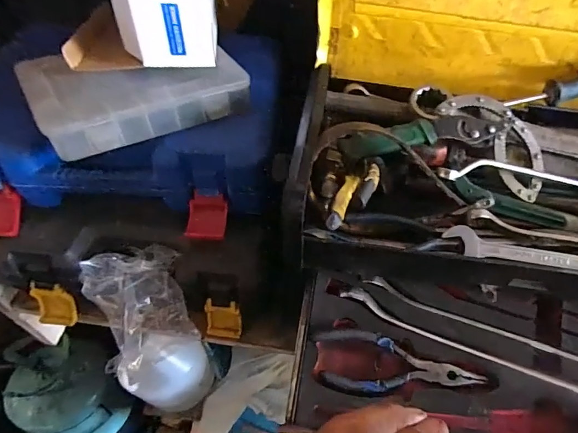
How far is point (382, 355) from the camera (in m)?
0.351
